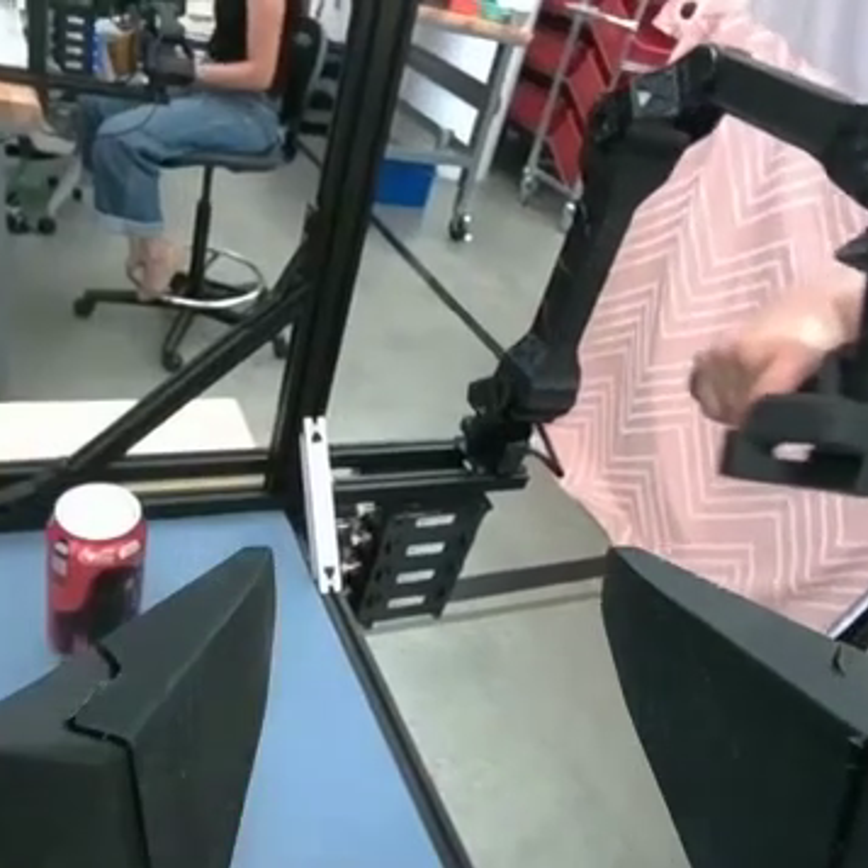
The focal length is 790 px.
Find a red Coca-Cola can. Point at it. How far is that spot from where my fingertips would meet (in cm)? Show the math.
Where the fingertips would meet: at (440, 581), depth ≈ 11.0 cm
Red Coca-Cola can: at (98, 538), depth ≈ 51.6 cm
Ahead = object depth - fingertip depth = 51.6 - 11.0 = 40.6 cm
Right of the fingertips ≈ -18.6 cm
Down from the fingertips ≈ 4.3 cm
Straight-line distance = sqrt(ahead^2 + right^2 + down^2) = sqrt(40.6^2 + (-18.6)^2 + 4.3^2) = 44.9 cm
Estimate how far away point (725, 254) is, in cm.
200.7
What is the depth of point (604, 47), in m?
4.75
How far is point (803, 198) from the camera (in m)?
1.78
